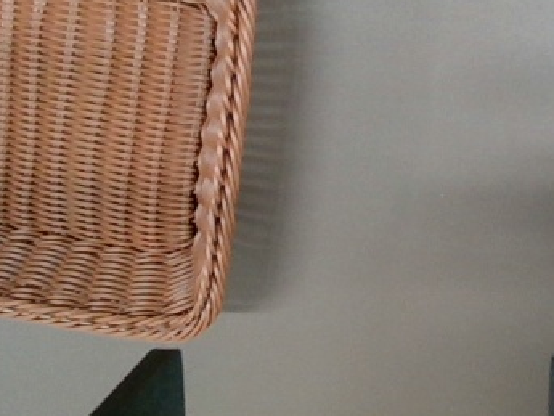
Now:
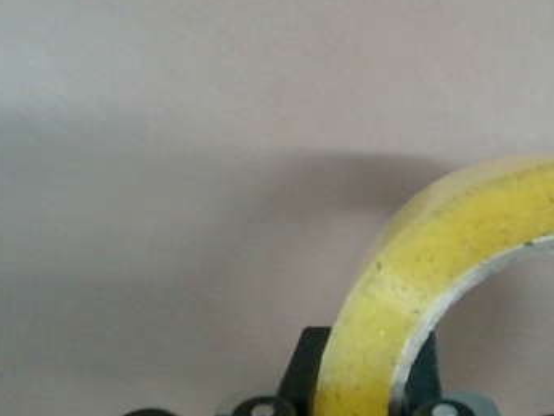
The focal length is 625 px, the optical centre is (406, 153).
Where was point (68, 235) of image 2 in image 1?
[532, 92]
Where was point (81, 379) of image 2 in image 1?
[538, 170]
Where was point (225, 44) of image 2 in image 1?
out of view
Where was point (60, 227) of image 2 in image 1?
[528, 87]
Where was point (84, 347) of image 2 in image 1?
[540, 153]
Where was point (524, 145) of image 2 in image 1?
out of view
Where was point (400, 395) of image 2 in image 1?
moved
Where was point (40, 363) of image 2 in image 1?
[517, 162]
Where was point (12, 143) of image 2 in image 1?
[502, 42]
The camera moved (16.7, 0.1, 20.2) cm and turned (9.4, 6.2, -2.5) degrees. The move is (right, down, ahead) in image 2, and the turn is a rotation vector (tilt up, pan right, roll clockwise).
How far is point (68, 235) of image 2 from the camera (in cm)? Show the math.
Match in image 1: (532, 92)
Lens distortion: small
Corrected for the turn = (532, 92) rotated by (-9.4, -6.2, 2.5) degrees = (463, 199)
Parallax in x = 463 − 68 = 395 px
Pixels from centre = 463 − 406 = 57 px
Depth = (focal length × move right − pixels from centre × move ahead) ÷ parallax = (625 × 16.7 − 57 × 20.2) ÷ 395 = (10437.5 − 1151.4) ÷ 395 = 9286.1 ÷ 395 = 23.5 cm
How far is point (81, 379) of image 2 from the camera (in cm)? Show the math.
Match in image 1: (538, 170)
Lens distortion: small
Corrected for the turn = (538, 170) rotated by (-9.4, -6.2, 2.5) degrees = (467, 277)
Parallax in x = 467 − 81 = 386 px
Pixels from centre = 467 − 406 = 61 px
Depth = (focal length × move right − pixels from centre × move ahead) ÷ parallax = (625 × 16.7 − 61 × 20.2) ÷ 386 = (10437.5 − 1232.2) ÷ 386 = 9205.3 ÷ 386 = 23.8 cm
